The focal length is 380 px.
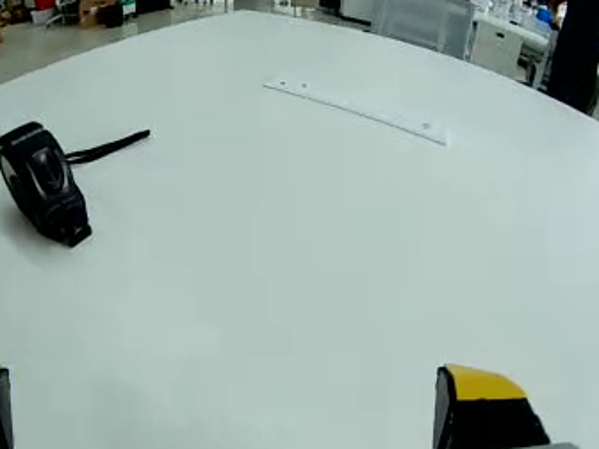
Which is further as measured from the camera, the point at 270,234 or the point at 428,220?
the point at 428,220

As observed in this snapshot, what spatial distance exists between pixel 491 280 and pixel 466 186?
0.476 feet

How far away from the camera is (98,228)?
285 millimetres

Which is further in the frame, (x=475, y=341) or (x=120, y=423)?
(x=475, y=341)

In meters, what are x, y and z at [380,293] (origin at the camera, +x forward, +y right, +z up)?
(0.280, 0.062, -0.052)

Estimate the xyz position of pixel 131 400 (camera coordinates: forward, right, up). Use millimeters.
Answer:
(188, -93, -106)

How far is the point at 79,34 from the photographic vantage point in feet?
10.605

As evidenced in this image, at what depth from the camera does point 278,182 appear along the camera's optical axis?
368mm

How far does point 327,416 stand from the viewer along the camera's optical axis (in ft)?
0.666

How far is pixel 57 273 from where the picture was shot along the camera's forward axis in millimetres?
243

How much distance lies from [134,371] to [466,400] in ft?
0.616

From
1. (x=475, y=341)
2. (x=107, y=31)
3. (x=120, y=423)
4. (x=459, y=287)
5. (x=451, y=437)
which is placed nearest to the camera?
(x=451, y=437)

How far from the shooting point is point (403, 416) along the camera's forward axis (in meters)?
0.207

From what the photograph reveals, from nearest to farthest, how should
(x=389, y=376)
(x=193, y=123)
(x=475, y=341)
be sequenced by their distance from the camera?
(x=389, y=376) < (x=475, y=341) < (x=193, y=123)

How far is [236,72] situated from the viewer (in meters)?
0.600

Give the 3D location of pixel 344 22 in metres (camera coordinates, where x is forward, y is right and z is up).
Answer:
(4.676, 0.734, 2.749)

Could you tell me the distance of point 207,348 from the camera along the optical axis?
0.739 feet

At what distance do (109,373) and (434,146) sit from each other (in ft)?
1.465

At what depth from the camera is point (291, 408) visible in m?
0.204

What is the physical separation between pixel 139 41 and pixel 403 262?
29.42 inches

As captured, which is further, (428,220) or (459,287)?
(428,220)

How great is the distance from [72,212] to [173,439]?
0.633ft

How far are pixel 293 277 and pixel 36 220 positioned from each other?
21.8cm
